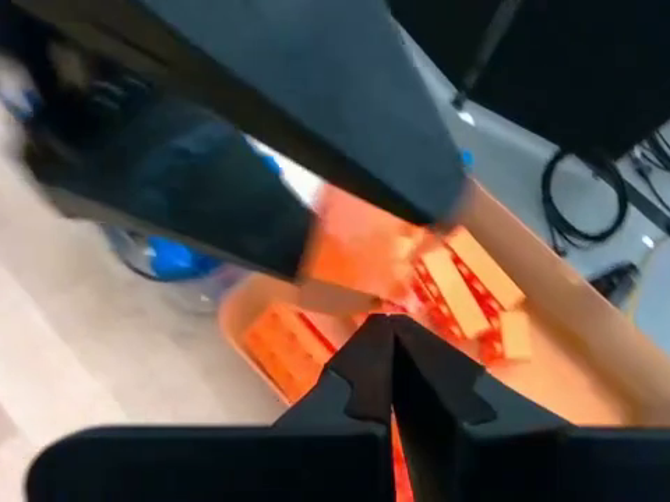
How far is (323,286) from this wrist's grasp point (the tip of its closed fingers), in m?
0.024

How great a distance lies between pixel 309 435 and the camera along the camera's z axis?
0.114 feet

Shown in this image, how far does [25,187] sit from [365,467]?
14.36 inches

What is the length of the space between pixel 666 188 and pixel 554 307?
1.568m

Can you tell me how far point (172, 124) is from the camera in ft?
0.422

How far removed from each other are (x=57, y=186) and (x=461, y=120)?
60.42 inches

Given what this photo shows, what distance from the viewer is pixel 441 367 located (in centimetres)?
7.6

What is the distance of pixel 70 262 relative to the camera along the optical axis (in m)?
0.306

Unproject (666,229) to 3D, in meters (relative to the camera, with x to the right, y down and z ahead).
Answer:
(0.818, -0.053, 1.084)

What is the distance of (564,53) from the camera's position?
117.6cm

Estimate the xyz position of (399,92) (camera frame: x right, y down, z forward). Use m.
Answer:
(0.010, -0.024, 0.068)

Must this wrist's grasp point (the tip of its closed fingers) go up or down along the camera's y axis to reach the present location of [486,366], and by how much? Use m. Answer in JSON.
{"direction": "down", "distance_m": 0.062}

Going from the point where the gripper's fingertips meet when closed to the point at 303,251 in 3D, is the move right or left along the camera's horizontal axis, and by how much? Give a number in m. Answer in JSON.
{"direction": "left", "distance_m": 0.022}

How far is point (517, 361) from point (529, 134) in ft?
4.484

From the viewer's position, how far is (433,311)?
0.988 feet

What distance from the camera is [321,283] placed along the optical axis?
12.2cm

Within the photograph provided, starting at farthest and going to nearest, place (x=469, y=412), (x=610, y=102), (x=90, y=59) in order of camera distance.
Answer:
(x=610, y=102), (x=90, y=59), (x=469, y=412)

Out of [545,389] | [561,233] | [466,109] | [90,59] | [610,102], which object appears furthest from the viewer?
[466,109]

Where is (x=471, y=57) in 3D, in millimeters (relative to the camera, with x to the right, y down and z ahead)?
(413, -584, 1356)

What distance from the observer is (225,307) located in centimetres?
24.6

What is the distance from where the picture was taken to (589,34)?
1107 millimetres

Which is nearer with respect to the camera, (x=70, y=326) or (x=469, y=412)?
(x=469, y=412)

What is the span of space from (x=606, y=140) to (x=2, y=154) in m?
1.465

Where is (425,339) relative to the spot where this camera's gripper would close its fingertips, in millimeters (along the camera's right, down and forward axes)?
(4, -2, -19)

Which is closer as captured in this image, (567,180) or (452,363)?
(452,363)

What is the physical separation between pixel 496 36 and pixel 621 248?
0.757 metres

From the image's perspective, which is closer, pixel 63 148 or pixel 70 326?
pixel 63 148
